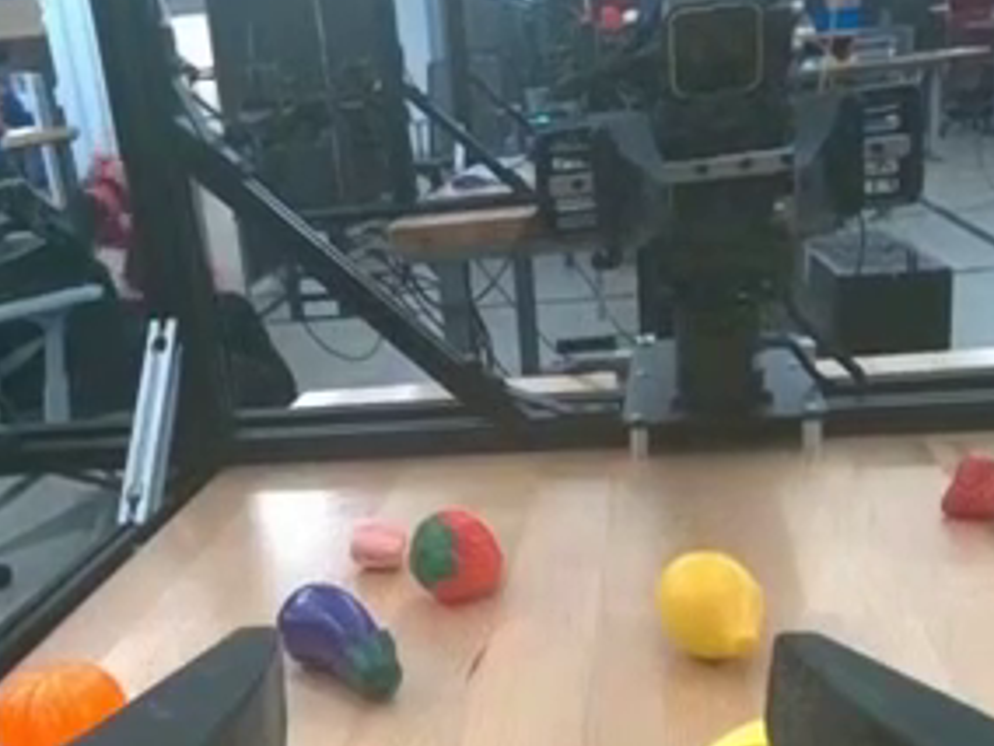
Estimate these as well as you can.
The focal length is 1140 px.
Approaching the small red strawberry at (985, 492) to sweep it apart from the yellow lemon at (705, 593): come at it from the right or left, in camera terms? Left
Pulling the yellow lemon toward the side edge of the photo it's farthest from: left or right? Left
